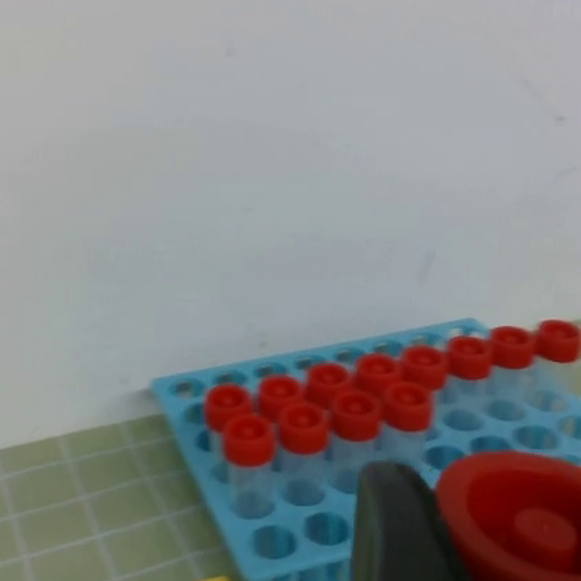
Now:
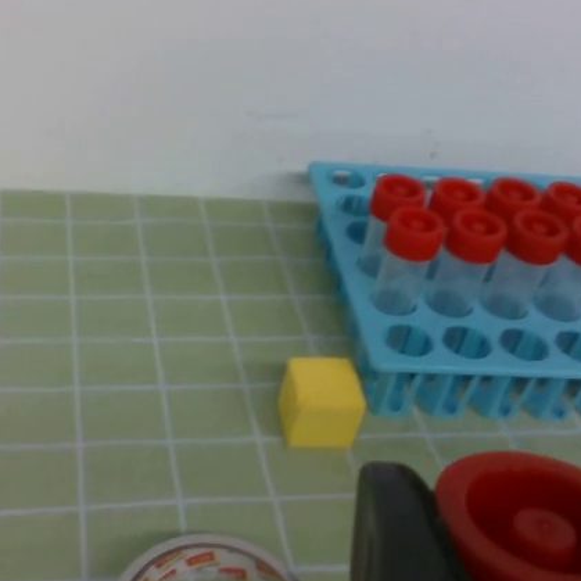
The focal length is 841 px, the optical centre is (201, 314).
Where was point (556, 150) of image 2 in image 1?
[367, 314]
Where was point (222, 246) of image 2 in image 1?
[89, 480]
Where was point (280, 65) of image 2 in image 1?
[101, 305]
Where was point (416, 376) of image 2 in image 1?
[291, 576]
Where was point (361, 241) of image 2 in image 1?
[211, 450]
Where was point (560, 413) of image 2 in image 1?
hidden
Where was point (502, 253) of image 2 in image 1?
[331, 437]
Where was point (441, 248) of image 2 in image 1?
[277, 446]
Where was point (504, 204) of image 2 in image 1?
[321, 391]
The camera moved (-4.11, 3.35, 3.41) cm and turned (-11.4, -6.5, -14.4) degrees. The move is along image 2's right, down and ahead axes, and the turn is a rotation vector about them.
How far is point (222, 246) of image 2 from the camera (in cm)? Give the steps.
Match in image 1: (89, 480)
Lens distortion: small
With the camera's turn undone = (89, 480) rotated by (11.4, 6.5, 14.4) degrees = (169, 291)
Shift in x = 169 - 222 = -53 px
Pixels from centre = 169 - 201 = -32 px
Depth = (focal length * move right - pixels from centre * move ahead) / shift = (841 * (-4.11) - (-32) * 3.41) / (-53) = (-3456.51 - (-109.12)) / (-53) = -3347.39 / (-53) = 63.2 cm
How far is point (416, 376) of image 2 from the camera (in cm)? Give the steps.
Match in image 1: (291, 576)
Lens distortion: small
With the camera's turn undone = (291, 576) rotated by (11.4, 6.5, 14.4) degrees = (336, 430)
Shift in x = 336 - 416 = -80 px
Pixels from centre = 336 - 201 = 135 px
Depth = (focal length * move right - pixels from centre * move ahead) / shift = (841 * (-4.11) - 135 * 3.41) / (-80) = (-3456.51 - 460.35) / (-80) = -3916.86 / (-80) = 49.0 cm
